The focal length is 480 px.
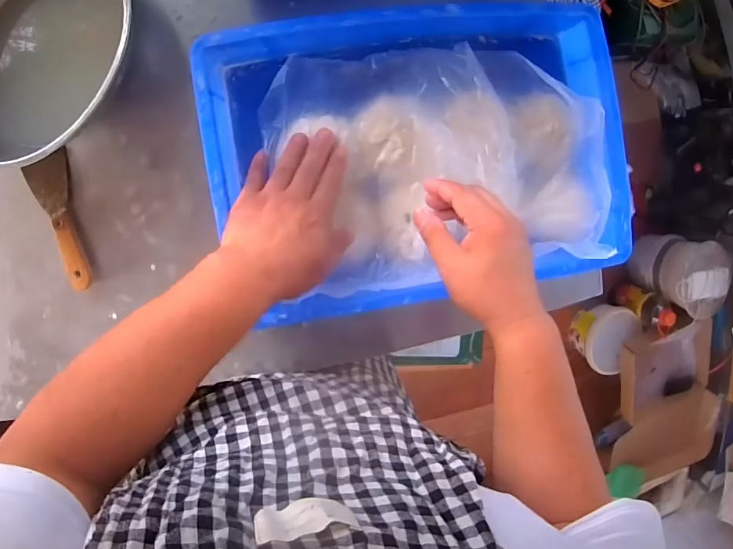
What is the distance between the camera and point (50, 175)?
18.69 inches

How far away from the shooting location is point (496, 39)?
509 millimetres

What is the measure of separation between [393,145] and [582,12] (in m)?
0.28

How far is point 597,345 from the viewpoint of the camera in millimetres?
1394

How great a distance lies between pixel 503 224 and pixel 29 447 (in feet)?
1.25

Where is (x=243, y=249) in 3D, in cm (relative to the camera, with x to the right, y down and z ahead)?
(-9.5, -1.9, 36.6)

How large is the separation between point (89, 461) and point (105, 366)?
0.07 meters

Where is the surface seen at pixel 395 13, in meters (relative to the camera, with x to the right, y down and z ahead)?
(0.033, -0.247, 0.410)

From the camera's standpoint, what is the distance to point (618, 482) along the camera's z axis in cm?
149.7

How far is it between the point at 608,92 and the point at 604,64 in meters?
0.03

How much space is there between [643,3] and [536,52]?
80.7 cm

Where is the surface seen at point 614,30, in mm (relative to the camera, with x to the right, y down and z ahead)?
(716, -675, 1103)

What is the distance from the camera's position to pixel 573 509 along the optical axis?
338 mm

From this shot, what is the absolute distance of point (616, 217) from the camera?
49.8cm

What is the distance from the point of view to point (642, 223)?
155.9 centimetres

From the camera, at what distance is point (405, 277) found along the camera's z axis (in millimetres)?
511

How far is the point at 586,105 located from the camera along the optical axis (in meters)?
0.48

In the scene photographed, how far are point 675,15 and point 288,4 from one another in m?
1.16
